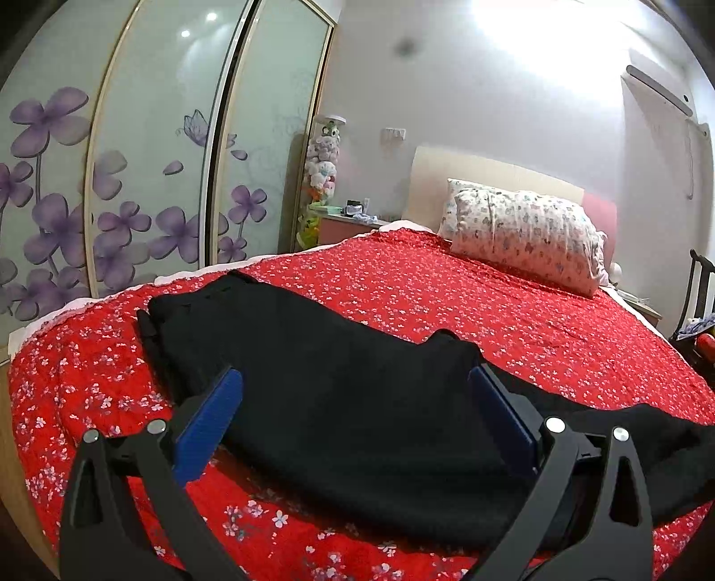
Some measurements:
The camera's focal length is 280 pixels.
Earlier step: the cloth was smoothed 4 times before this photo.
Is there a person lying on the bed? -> No
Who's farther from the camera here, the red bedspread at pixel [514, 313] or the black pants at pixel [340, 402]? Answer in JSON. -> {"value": "red bedspread"}
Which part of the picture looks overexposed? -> The upper part of the back wall
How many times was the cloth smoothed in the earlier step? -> 4 times
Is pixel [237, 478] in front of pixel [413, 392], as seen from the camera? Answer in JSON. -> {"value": true}
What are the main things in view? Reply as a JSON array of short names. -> ["bed", "bedspread", "black cloth", "pillows", "headboard", "sliding wardrobe doors", "bedside table", "air conditioner", "chair", "gripper fingers"]
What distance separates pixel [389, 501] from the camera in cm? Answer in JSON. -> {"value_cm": 12.8}
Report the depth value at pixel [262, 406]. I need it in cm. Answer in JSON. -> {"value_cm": 18.5}
